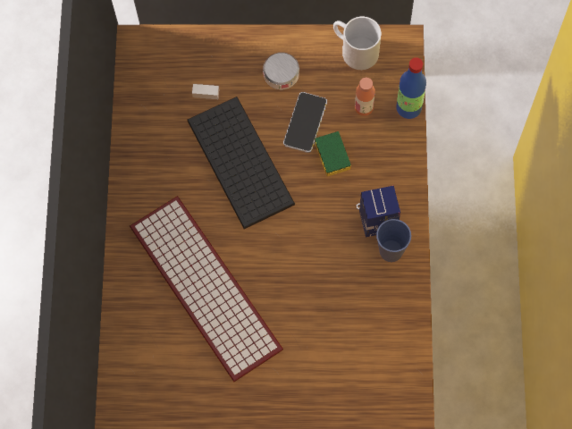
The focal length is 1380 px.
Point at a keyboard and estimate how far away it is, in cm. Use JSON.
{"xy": [240, 163], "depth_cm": 316.8}
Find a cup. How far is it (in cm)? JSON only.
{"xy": [392, 239], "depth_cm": 310.5}
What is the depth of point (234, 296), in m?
3.064
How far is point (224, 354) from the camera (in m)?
3.017
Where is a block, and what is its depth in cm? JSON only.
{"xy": [206, 91], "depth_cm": 322.3}
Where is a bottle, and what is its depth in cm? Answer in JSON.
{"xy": [365, 96], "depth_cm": 312.8}
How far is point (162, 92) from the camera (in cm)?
325.0
